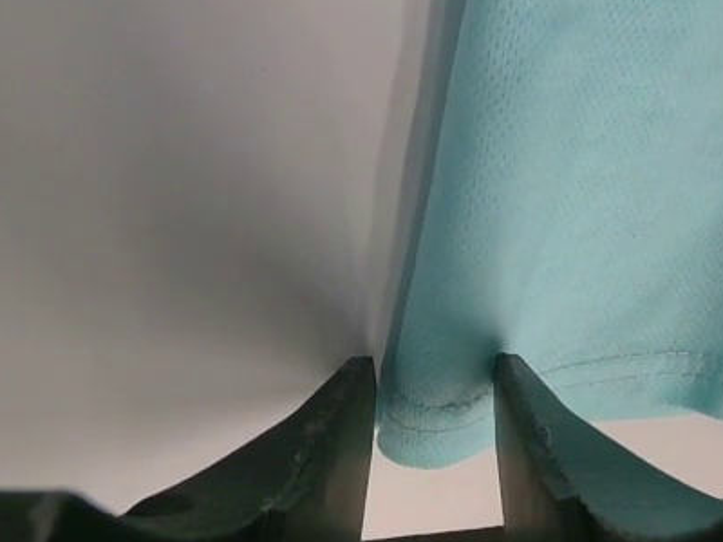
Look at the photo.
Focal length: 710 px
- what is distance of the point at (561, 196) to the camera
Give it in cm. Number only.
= 13.5
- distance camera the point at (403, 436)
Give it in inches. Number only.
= 5.9
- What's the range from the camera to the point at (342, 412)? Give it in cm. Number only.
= 11.4
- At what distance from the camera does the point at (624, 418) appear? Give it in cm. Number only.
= 17.6
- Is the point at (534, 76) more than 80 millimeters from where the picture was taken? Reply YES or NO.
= YES
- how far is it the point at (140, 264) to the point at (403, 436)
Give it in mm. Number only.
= 64
